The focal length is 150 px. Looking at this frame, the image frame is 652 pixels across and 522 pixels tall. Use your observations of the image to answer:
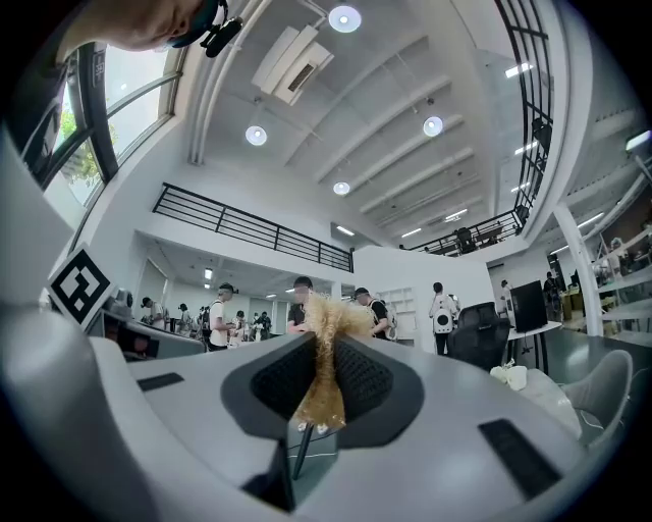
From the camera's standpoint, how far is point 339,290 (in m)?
4.836

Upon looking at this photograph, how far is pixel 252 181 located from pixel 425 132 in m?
4.836

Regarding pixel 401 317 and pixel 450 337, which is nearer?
pixel 450 337

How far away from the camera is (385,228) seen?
792.8 centimetres

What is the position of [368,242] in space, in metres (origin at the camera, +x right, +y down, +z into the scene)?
(2.090, -0.708, 7.351)

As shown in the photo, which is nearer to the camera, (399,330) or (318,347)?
(318,347)

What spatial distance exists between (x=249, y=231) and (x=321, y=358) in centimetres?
409.0

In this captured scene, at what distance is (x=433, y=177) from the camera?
4954mm

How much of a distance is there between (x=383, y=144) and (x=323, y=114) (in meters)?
2.204

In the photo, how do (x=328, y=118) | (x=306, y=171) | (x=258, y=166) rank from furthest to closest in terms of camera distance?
(x=306, y=171) → (x=258, y=166) → (x=328, y=118)

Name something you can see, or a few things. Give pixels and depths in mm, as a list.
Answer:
- sponge [327, 351]: 96 mm

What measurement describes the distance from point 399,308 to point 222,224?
501.6 centimetres

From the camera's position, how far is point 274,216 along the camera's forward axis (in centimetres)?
427.6

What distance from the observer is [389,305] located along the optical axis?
4058mm

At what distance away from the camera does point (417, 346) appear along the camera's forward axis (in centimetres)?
311.0

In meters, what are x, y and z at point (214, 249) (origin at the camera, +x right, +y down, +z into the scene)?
(-2.378, -0.155, 2.860)

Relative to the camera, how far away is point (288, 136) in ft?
12.783

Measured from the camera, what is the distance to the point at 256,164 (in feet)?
13.943
